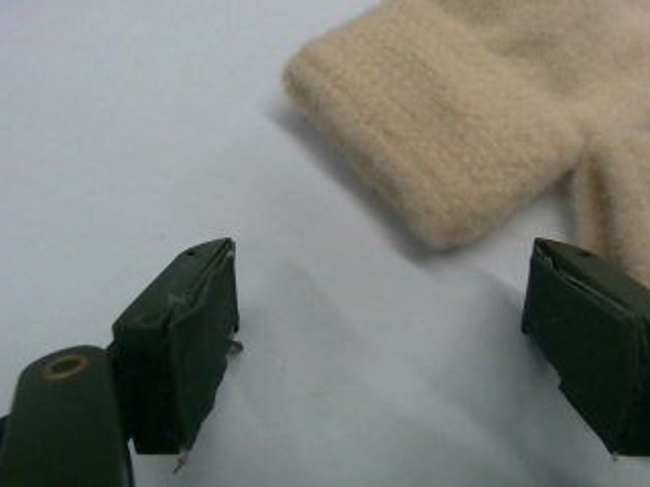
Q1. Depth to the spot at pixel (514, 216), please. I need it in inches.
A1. Close to 4.7 inches.

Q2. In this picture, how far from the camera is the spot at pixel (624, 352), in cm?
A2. The camera is 6.2 centimeters from the spot at pixel (624, 352).

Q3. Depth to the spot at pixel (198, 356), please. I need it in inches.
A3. 2.8 inches, roughly.

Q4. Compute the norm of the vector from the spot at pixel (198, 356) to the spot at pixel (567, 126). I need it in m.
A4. About 0.105 meters apart.

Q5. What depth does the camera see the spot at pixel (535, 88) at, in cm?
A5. 12.1 centimeters, roughly.

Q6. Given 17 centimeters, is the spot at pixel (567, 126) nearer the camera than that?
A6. Yep

